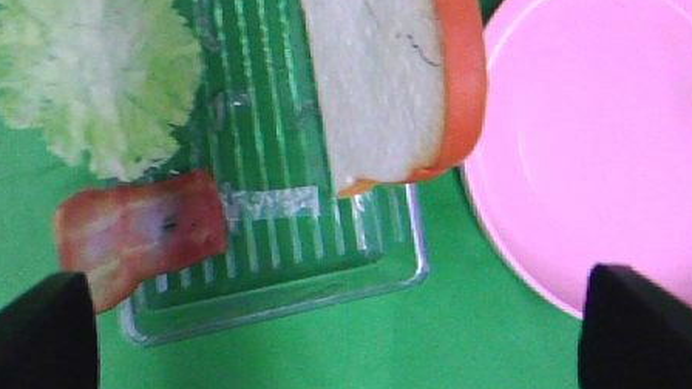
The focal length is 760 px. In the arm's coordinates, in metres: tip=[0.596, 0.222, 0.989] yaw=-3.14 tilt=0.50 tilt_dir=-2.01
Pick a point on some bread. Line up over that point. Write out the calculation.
Bread: pixel (393, 10)
Spot straight below the gripper: (204, 230)
Error right in the image ~ 0.061 m
Error up in the image ~ 0.091 m
Image right, in the arm's axes = (cos(yaw), sin(yaw)) = (cos(-3.14), sin(-3.14)) = (-1.000, -0.002)
Image up, in the arm's axes = (-sin(yaw), cos(yaw)) = (0.002, -1.000)
Move = error right * image right + error up * image up = 0.061 * (-1.000, -0.002) + 0.091 * (0.002, -1.000) = (-0.061, -0.091) m
Target = tip + move = (0.596, 0.222) + (-0.061, -0.091) = (0.535, 0.131) m
Distance to move = sqrt((-0.061)**2 + (-0.091)**2) = 0.110 m
Lined up before the move (within 0.02 m)? 0.110 >= 0.02, so no
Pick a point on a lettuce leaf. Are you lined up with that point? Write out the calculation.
Lettuce leaf: pixel (90, 59)
Spot straight below the gripper: (204, 230)
Error right in the image ~ -0.052 m
Error up in the image ~ 0.072 m
Image right, in the arm's axes = (cos(yaw), sin(yaw)) = (cos(-3.14), sin(-3.14)) = (-1.000, -0.002)
Image up, in the arm's axes = (-sin(yaw), cos(yaw)) = (0.002, -1.000)
Move = error right * image right + error up * image up = -0.052 * (-1.000, -0.002) + 0.072 * (0.002, -1.000) = (0.052, -0.072) m
Target = tip + move = (0.596, 0.222) + (0.052, -0.072) = (0.648, 0.150) m
Distance to move = sqrt(0.052**2 + (-0.072)**2) = 0.089 m
Lined up (within 0.02 m)? 0.089 >= 0.02, so no
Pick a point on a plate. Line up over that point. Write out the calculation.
Plate: pixel (651, 141)
Spot straight below the gripper: (204, 230)
Error right in the image ~ 0.245 m
Error up in the image ~ 0.052 m
Image right, in the arm's axes = (cos(yaw), sin(yaw)) = (cos(-3.14), sin(-3.14)) = (-1.000, -0.002)
Image up, in the arm's axes = (-sin(yaw), cos(yaw)) = (0.002, -1.000)
Move = error right * image right + error up * image up = 0.245 * (-1.000, -0.002) + 0.052 * (0.002, -1.000) = (-0.245, -0.052) m
Target = tip + move = (0.596, 0.222) + (-0.245, -0.052) = (0.351, 0.170) m
Distance to move = sqrt((-0.245)**2 + (-0.052)**2) = 0.250 m
Lined up before the move (within 0.02 m)? 0.250 >= 0.02, so no
